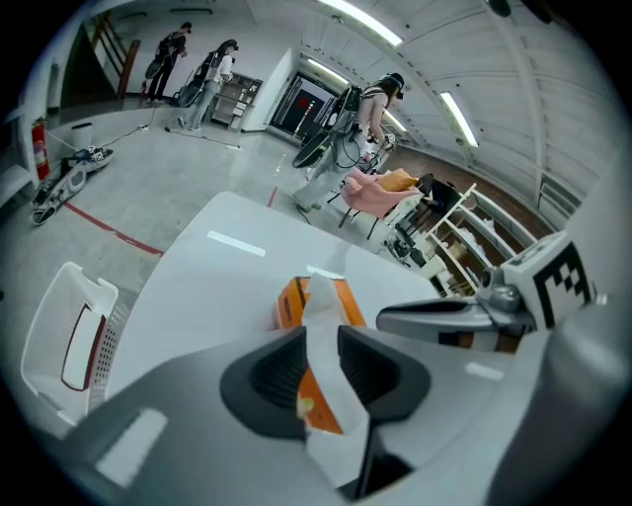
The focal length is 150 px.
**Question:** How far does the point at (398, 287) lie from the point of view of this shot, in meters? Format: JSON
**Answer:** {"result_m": 0.45}

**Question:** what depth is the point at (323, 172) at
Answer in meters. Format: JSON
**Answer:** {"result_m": 1.28}

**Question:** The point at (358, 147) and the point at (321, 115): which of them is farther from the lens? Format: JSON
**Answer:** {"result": "point at (321, 115)"}

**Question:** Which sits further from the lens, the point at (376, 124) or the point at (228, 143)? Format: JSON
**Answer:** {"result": "point at (228, 143)"}

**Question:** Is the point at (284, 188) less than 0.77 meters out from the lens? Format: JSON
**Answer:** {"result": false}

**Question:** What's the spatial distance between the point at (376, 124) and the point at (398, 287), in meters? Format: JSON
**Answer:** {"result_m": 1.40}

